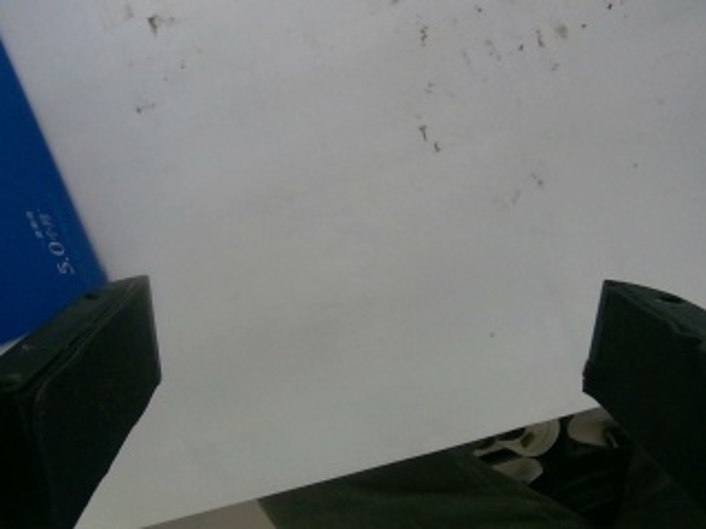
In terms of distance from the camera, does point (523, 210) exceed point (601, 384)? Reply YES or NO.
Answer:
YES.
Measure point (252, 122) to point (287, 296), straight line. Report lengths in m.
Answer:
0.091 meters.
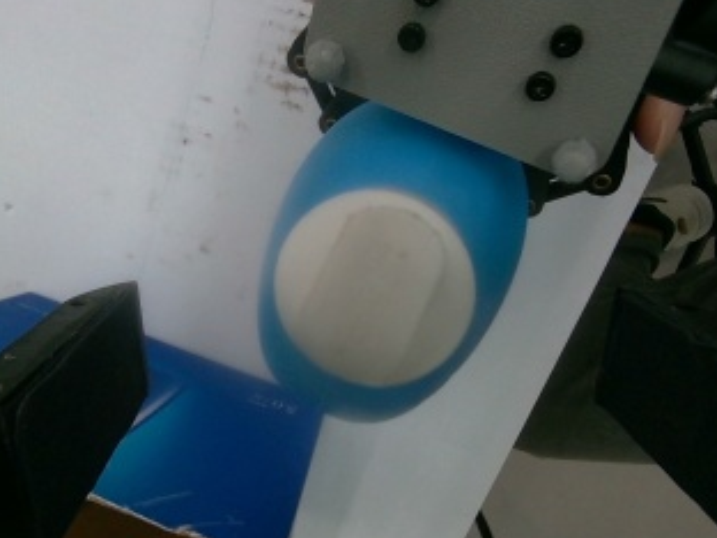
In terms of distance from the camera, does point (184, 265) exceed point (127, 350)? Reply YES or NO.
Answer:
YES.
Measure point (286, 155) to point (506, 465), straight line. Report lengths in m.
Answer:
0.973 meters.
